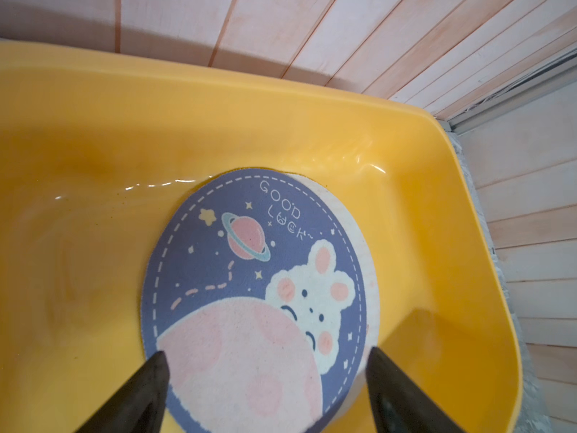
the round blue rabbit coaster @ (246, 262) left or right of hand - left
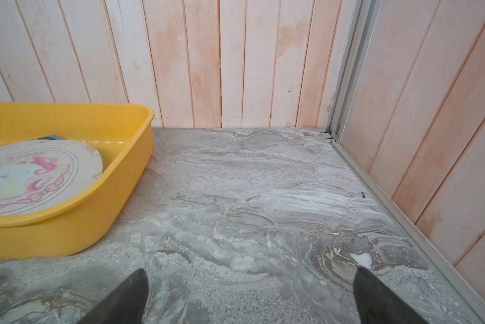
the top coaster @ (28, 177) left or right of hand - left
